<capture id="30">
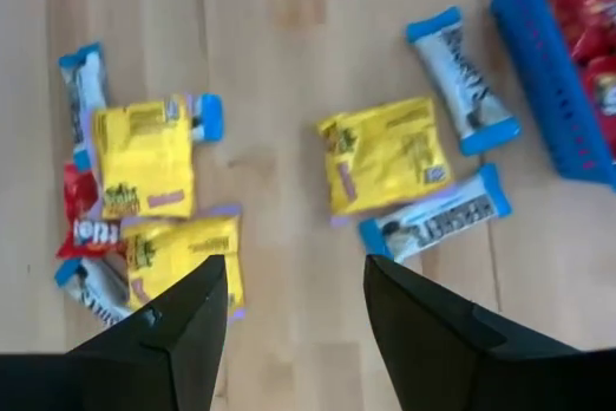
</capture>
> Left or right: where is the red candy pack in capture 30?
Right
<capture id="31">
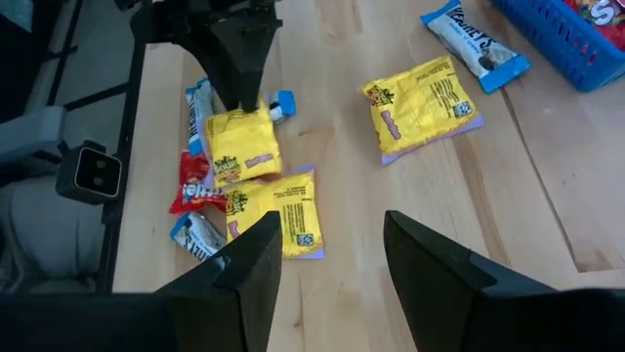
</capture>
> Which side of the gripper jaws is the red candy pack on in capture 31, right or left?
Left
